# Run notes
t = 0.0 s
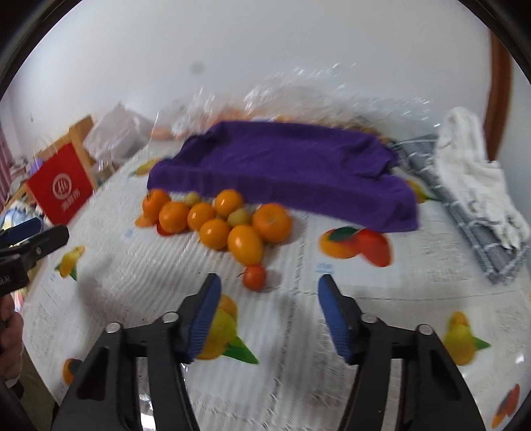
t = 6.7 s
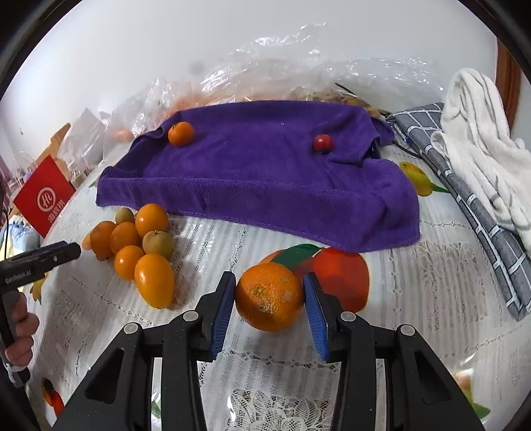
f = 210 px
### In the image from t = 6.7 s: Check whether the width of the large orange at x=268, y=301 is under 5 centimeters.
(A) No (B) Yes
(B) Yes

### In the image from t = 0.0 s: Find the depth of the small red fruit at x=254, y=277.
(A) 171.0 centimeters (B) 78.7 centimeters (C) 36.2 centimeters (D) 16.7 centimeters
(D) 16.7 centimeters

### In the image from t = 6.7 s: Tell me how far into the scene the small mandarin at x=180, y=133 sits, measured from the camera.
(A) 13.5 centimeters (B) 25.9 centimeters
(B) 25.9 centimeters

